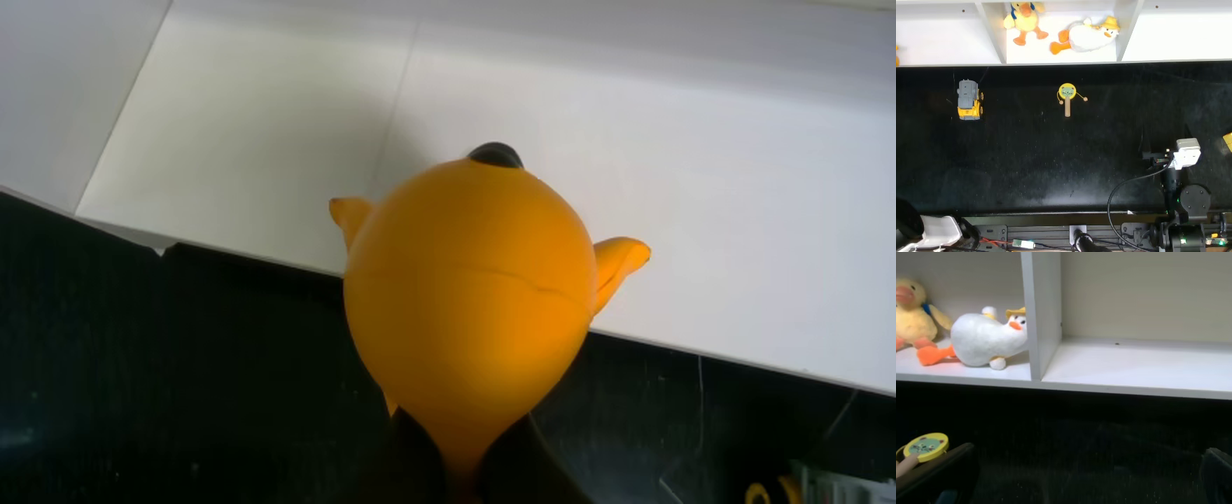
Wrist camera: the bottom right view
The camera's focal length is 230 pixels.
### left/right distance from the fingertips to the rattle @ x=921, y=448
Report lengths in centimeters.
Left 21.8 cm.

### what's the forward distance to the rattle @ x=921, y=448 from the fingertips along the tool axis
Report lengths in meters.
~0.141 m.

